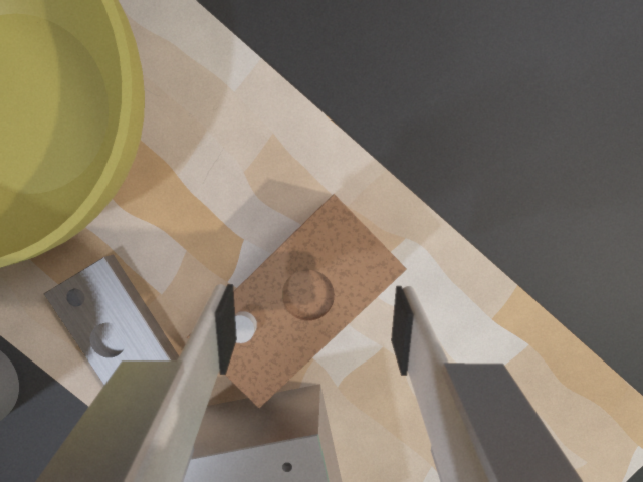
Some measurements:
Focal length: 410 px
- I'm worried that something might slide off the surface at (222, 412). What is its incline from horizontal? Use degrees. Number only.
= 90
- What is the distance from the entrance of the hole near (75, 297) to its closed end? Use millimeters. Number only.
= 5
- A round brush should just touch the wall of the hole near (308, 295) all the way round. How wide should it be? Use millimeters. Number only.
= 23
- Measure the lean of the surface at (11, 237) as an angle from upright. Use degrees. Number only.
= 38
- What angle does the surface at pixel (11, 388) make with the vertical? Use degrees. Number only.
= 7
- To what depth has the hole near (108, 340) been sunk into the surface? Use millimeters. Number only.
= 5
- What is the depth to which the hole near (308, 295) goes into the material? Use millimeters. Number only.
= 4
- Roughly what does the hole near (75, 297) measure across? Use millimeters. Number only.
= 9
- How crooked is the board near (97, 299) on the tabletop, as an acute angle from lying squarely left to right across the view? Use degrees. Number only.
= 59
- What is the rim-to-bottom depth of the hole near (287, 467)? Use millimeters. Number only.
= 4
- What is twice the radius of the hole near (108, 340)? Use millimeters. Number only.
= 19
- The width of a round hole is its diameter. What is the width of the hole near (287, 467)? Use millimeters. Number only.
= 4
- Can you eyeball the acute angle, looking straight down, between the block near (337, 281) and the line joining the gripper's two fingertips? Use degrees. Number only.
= 45
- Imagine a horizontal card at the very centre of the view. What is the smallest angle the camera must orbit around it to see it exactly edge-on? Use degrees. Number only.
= 84
